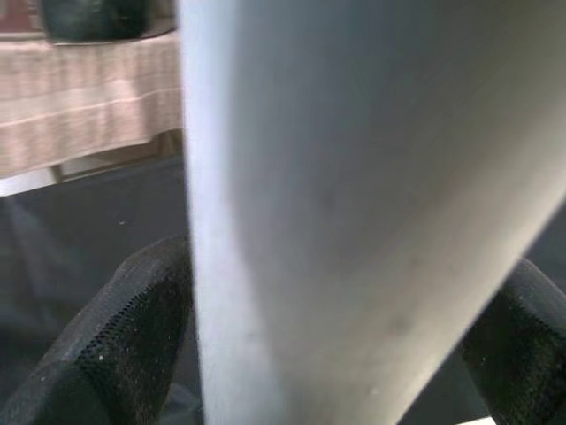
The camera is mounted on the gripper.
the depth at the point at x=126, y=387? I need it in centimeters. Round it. 6cm
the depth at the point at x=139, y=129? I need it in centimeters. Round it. 68cm
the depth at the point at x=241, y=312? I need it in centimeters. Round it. 6cm
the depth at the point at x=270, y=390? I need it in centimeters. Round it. 7cm
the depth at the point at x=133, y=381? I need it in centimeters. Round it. 6cm
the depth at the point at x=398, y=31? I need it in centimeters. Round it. 4cm
